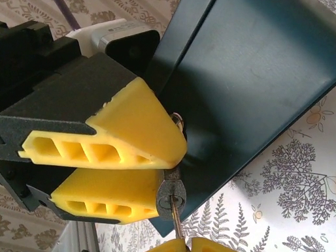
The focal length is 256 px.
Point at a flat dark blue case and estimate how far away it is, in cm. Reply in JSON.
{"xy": [266, 83], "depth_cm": 10.5}
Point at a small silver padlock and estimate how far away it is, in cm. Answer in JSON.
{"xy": [170, 193], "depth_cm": 10.7}
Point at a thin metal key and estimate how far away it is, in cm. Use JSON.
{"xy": [176, 221], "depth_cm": 10.5}
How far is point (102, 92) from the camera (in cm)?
10.2
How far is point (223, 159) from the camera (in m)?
0.125
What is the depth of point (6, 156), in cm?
10.4
